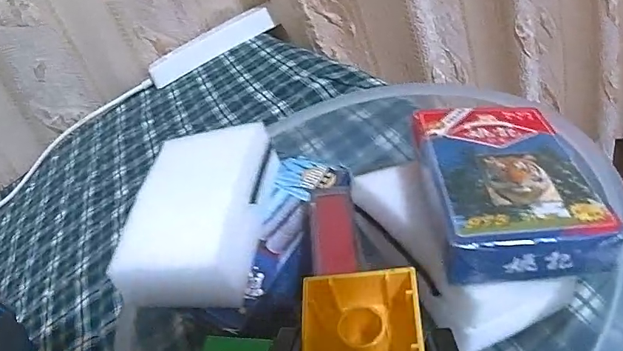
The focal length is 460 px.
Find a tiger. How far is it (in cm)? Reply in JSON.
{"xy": [511, 194], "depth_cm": 14.4}
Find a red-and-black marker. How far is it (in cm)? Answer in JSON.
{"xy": [335, 238], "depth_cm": 18.3}
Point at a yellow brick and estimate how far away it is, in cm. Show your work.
Location: (361, 335)
Edges: (301, 342), (422, 331)
Size in pixels = √((422 - 301)² + (342 - 331)²) = 121 px
Physical size ≈ 3.1 cm
Depth = focal length · physical size / size in pixels = 460 · 3.1 / 121 = 11.8 cm
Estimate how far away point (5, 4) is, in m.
0.37
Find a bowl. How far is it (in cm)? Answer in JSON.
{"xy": [615, 342], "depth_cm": 11.7}
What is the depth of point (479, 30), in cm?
68.5
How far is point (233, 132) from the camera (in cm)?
20.6
